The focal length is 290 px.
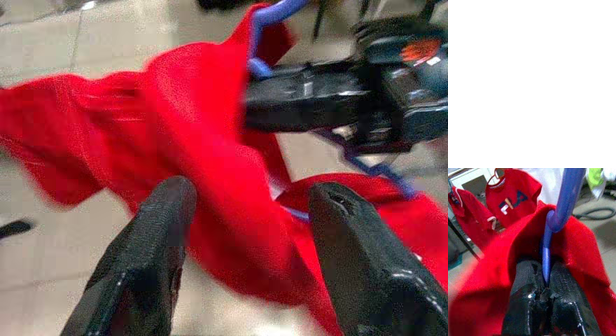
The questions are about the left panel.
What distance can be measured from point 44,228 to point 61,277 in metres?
0.181

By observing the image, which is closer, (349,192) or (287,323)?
(349,192)

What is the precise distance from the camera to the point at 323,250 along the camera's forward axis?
88 millimetres

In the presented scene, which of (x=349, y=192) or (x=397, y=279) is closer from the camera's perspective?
(x=397, y=279)

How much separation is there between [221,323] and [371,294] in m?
0.901

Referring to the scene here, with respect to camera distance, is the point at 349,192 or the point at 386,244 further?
the point at 349,192

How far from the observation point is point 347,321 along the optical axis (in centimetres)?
7.3

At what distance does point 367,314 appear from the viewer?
0.064 m

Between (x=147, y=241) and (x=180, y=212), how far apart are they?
0.057ft

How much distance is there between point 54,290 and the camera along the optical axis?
2.957ft

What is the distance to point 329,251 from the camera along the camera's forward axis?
0.270 feet

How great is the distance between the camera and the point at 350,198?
8.0cm

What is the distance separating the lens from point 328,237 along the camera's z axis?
0.272ft

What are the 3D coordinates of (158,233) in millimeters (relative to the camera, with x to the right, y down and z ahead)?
(-15, 15, 66)

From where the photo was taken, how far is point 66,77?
18.7 centimetres

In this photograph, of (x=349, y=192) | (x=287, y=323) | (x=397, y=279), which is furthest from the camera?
(x=287, y=323)

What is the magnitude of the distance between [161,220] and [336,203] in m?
0.048

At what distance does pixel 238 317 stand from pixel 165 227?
898 millimetres

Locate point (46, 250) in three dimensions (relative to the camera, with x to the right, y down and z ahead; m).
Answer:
(-0.596, 0.273, 0.939)

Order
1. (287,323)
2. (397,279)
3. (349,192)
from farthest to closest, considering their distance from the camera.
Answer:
(287,323) > (349,192) > (397,279)

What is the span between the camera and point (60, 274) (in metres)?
0.914

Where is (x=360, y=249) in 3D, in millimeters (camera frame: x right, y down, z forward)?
(31, 19, 64)
